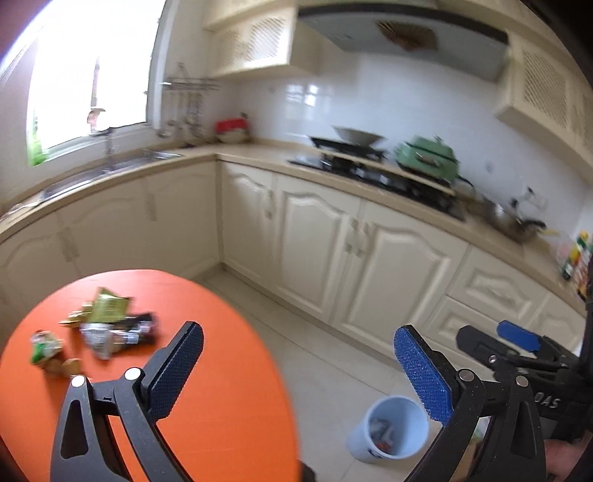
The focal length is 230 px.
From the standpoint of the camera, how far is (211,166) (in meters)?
1.142

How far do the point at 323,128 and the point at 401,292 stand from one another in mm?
1075

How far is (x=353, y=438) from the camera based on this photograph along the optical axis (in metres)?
0.664

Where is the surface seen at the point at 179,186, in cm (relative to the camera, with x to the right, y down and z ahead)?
(-59.3, -34.7, 103.0)

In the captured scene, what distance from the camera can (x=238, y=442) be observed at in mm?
189

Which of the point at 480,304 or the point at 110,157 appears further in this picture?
the point at 110,157

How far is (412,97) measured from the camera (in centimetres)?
91.9

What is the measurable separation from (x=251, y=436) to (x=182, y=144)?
1.693 meters

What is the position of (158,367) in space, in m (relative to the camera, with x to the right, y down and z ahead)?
(-0.051, 0.041, 0.067)

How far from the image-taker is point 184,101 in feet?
4.039

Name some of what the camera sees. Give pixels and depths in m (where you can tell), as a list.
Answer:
- round pale blue bin (393, 426): 0.698 m
- round orange tabletop (208, 408): 0.218 m
- trash (100, 328)

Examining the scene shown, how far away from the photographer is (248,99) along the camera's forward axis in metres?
1.521

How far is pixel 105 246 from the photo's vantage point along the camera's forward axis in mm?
799

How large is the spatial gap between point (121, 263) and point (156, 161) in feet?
1.760

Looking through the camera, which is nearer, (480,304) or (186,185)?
(480,304)

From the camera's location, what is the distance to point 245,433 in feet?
0.657

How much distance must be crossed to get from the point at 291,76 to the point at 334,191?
1044 mm
